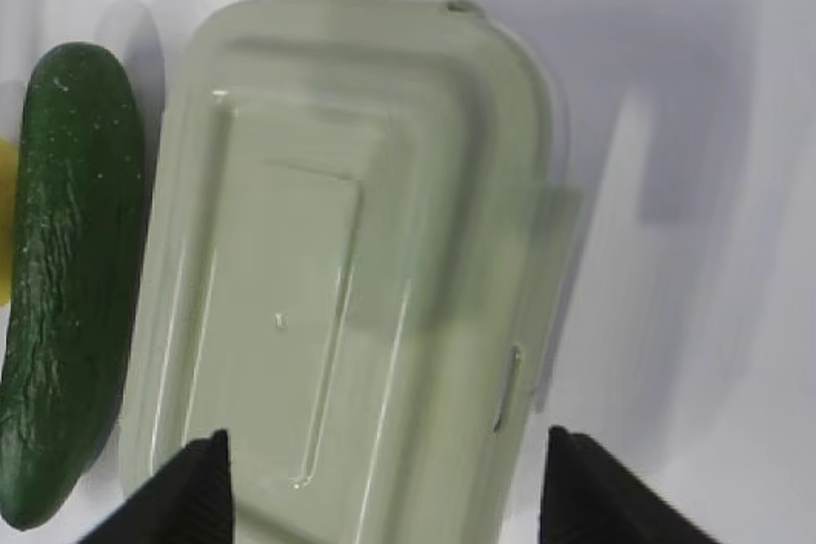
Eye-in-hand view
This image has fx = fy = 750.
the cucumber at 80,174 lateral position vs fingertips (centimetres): 9.3 to the left
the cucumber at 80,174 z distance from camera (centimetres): 24.0
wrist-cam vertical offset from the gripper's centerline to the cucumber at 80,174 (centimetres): 1.7 up
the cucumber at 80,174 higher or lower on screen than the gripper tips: higher
